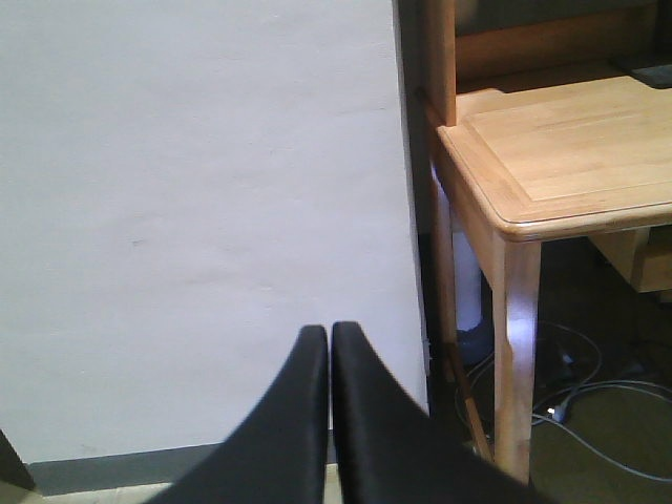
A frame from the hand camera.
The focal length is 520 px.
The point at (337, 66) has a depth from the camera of 72.7 centimeters.
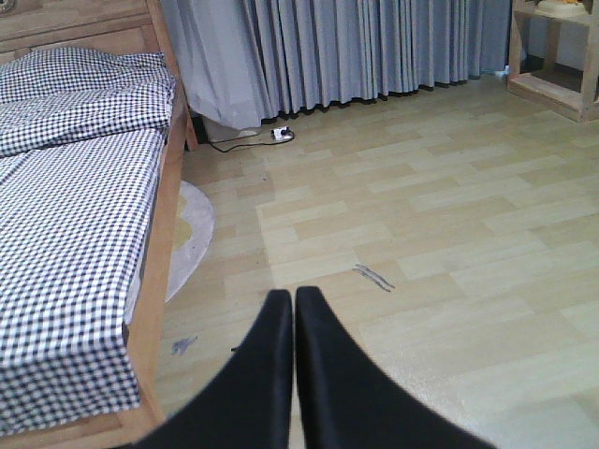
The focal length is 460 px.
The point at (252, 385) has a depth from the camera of 7.4 centimeters.
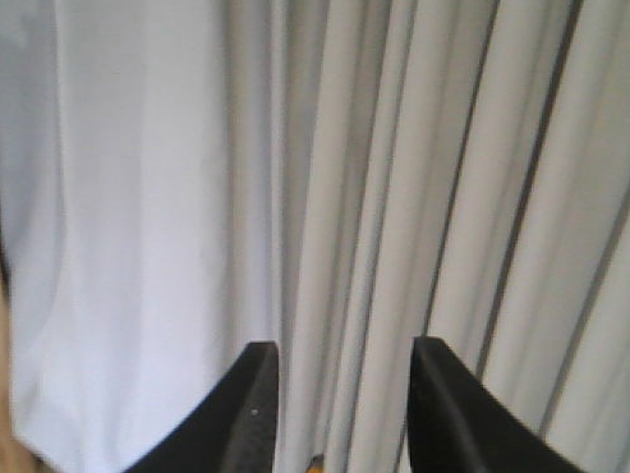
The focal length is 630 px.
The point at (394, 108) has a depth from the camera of 95.8 centimeters.
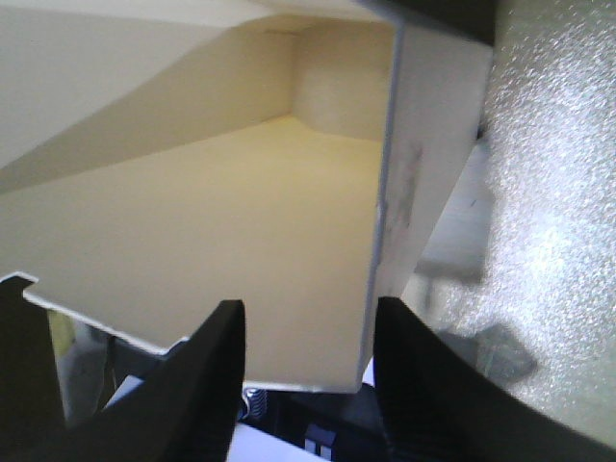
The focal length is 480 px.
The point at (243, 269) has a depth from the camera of 28.5 centimeters.
